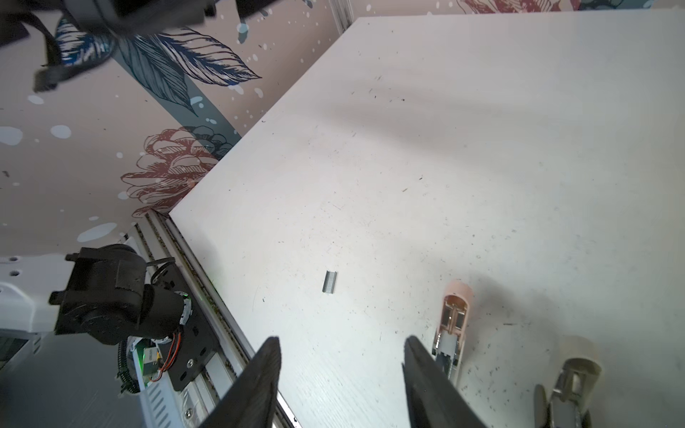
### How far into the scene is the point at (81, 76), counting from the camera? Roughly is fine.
0.42 m

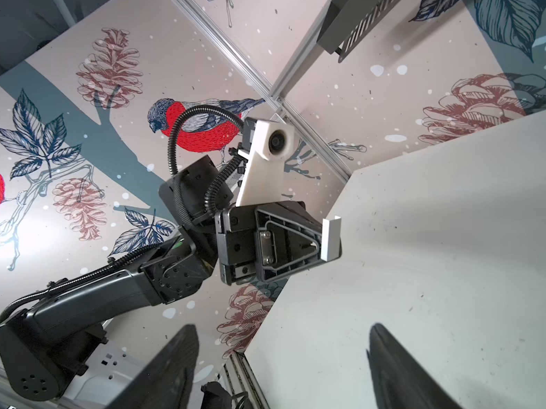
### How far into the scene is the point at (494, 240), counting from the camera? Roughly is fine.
0.34 m

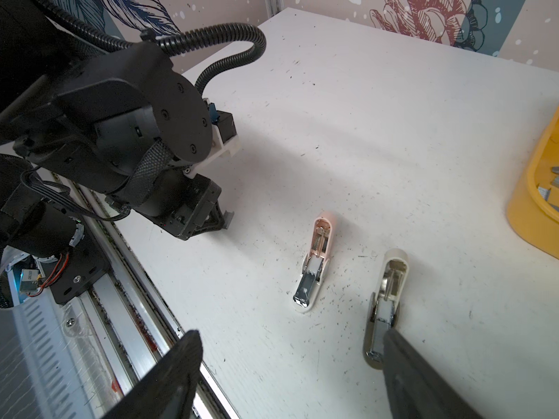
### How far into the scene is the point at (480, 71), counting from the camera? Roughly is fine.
0.43 m

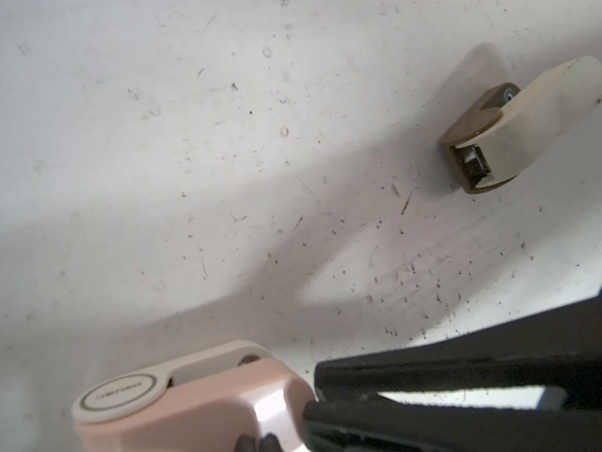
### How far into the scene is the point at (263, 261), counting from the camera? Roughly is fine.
0.13 m

